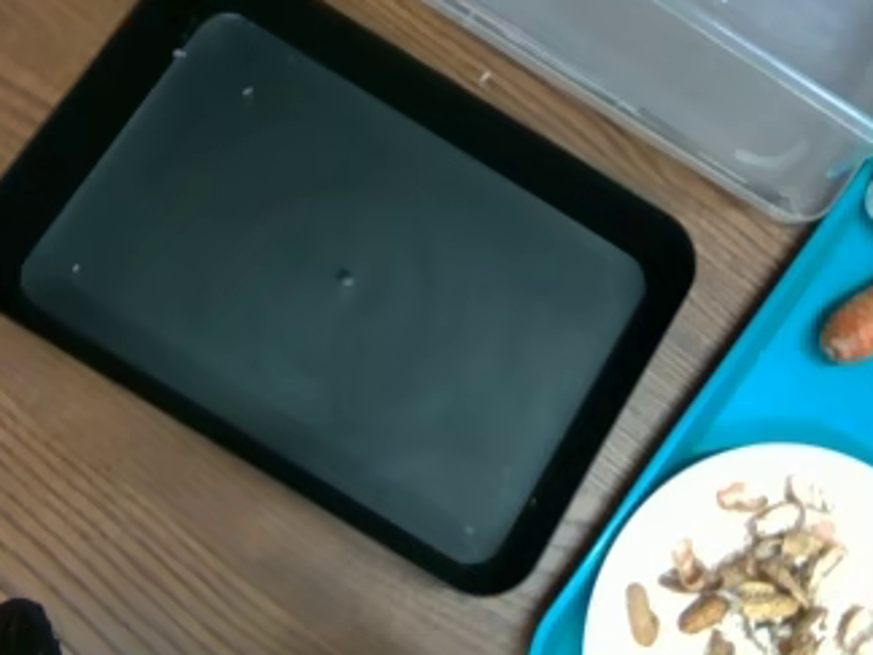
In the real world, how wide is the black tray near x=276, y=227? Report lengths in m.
0.190 meters
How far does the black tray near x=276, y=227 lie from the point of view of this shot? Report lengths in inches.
15.7 inches
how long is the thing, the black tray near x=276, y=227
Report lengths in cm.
27.6 centimeters
